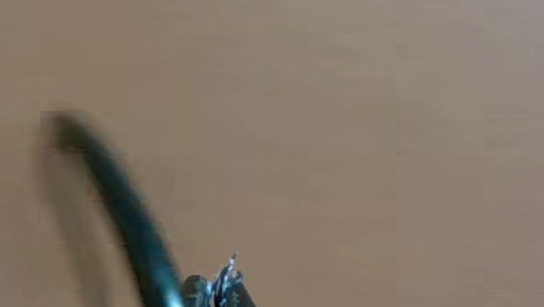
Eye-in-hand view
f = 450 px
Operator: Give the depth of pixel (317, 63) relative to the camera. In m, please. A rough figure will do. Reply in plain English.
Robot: The estimated depth of pixel (317, 63) from the camera is 0.30 metres.
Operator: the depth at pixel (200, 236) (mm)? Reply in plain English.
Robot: Pixel (200, 236) has a depth from the camera of 372 millimetres.
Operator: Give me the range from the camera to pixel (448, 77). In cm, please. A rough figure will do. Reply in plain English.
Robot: The estimated depth of pixel (448, 77) from the camera is 30 centimetres.
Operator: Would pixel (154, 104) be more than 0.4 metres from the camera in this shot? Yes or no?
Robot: No
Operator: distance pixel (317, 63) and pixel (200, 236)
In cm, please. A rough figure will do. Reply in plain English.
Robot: The straight-line distance between pixel (317, 63) and pixel (200, 236) is 17 centimetres.
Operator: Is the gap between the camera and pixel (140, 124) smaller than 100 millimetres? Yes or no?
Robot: No
